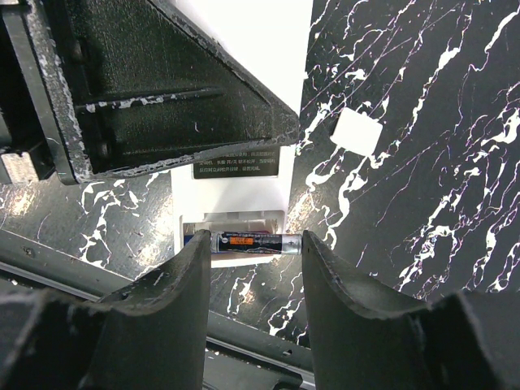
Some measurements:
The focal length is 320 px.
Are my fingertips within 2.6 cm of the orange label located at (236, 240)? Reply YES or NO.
YES
